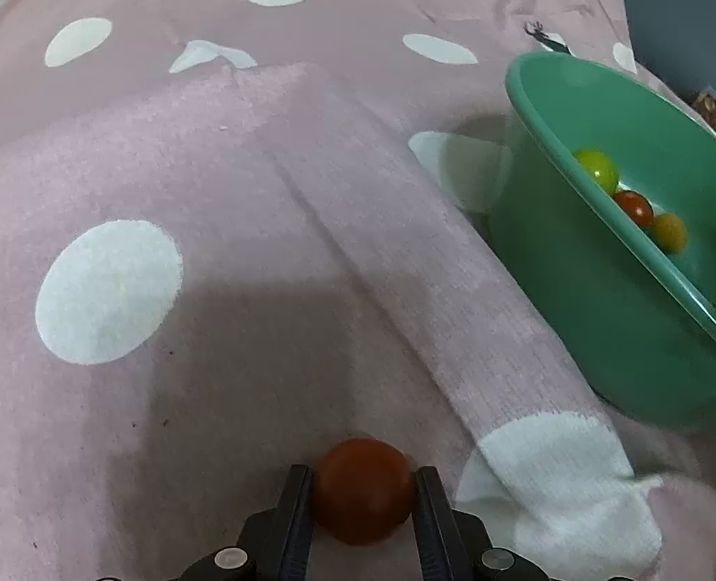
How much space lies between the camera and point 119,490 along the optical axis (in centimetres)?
10.9

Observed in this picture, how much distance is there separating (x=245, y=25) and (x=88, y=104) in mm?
158

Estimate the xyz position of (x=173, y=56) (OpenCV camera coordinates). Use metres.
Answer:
(-0.134, -0.181, 0.263)

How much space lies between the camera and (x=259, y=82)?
0.206 metres

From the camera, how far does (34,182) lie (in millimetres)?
163

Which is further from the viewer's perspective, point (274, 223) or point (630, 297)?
point (274, 223)

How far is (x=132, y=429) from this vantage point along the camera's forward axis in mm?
122

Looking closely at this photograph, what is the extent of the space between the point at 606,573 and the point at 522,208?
0.404ft

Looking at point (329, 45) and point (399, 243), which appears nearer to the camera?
point (399, 243)

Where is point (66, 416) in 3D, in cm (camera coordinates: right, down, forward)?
(-10.3, 3.9, 12.0)

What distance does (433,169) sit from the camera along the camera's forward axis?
0.710 feet

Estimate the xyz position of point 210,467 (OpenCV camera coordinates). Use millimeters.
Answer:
(-47, 54, 118)

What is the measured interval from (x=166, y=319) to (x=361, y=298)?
72 mm

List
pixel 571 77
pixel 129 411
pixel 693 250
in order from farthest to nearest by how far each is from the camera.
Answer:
1. pixel 693 250
2. pixel 571 77
3. pixel 129 411

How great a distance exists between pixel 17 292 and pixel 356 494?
166 mm

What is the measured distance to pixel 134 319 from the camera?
14.6 centimetres

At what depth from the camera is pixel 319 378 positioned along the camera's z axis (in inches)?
5.43

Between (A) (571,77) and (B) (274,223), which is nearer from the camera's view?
(B) (274,223)

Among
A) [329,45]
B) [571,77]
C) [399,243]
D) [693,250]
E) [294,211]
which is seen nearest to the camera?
[399,243]

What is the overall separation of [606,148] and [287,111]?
0.629 ft

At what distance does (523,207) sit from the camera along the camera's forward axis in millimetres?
142

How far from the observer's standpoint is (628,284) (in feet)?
0.338

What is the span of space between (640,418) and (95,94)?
0.367 meters
